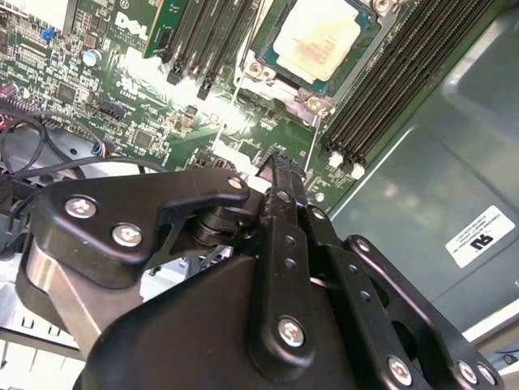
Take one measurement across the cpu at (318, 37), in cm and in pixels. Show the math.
True size ≈ 4.3 cm
Edges: (287, 17), (346, 55)
Size in the image = √((346 - 287)² + (55 - 17)²) = 70 px
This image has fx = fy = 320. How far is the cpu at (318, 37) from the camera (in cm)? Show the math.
Distance from the camera = focal length × true size / size in the image = 320 × 4.3 / 70 = 19.7 cm
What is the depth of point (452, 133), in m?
0.19
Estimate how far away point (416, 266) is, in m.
0.17
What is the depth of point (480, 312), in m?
0.13
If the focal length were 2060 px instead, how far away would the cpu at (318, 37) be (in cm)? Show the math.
Distance from the camera = focal length × true size / size in the image = 2060 × 4.3 / 70 = 126.5 cm
